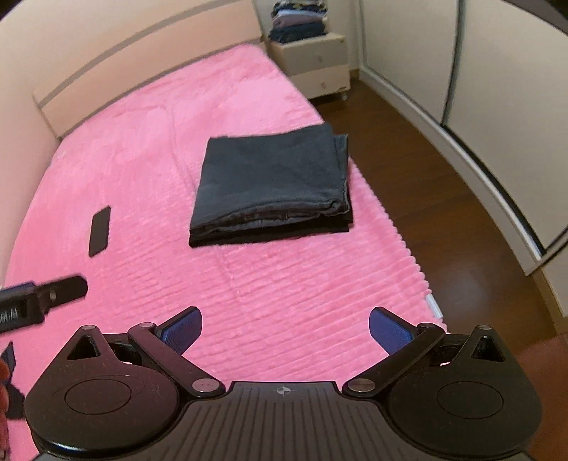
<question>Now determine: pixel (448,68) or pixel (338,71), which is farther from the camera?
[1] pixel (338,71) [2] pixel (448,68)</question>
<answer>1</answer>
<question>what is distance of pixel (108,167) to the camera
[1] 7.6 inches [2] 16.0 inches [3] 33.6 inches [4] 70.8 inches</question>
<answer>3</answer>
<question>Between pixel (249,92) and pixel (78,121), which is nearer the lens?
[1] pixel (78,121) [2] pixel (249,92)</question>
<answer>2</answer>
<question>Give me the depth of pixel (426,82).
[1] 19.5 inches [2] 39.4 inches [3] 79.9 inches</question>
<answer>2</answer>
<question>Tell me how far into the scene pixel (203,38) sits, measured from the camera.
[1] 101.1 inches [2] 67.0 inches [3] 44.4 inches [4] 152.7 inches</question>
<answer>3</answer>
